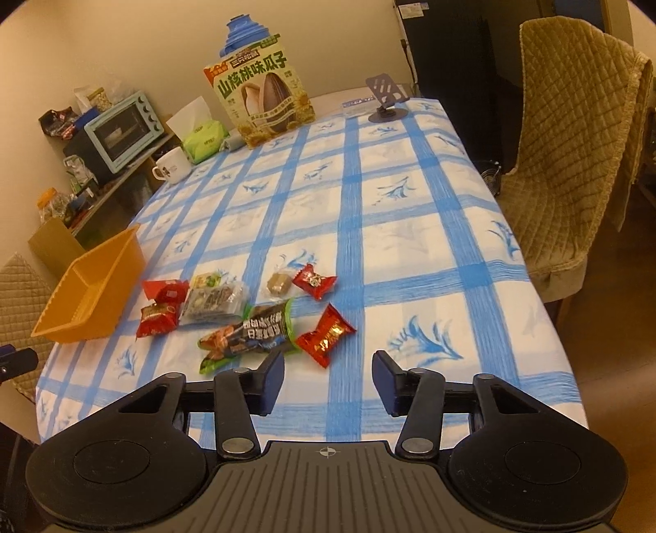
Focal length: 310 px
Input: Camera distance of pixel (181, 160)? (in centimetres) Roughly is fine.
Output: around 71 centimetres
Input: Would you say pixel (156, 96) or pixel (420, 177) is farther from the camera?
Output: pixel (156, 96)
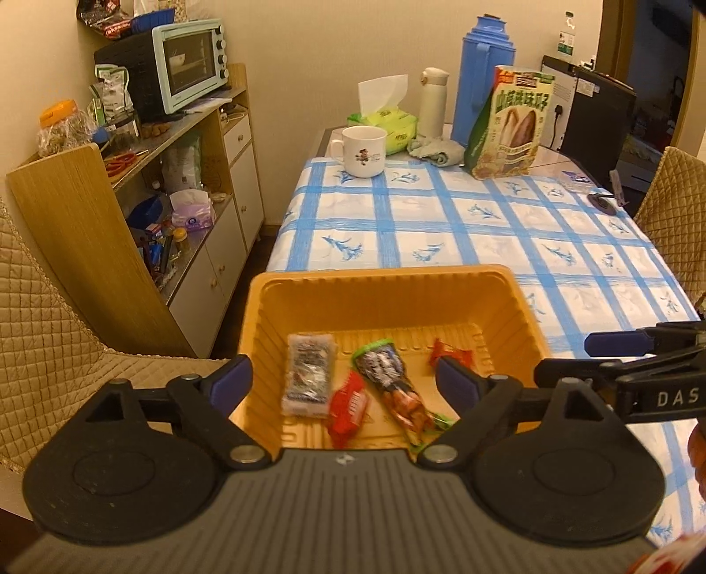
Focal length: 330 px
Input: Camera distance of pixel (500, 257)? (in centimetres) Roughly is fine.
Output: around 44 centimetres
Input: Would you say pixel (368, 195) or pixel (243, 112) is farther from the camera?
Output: pixel (243, 112)
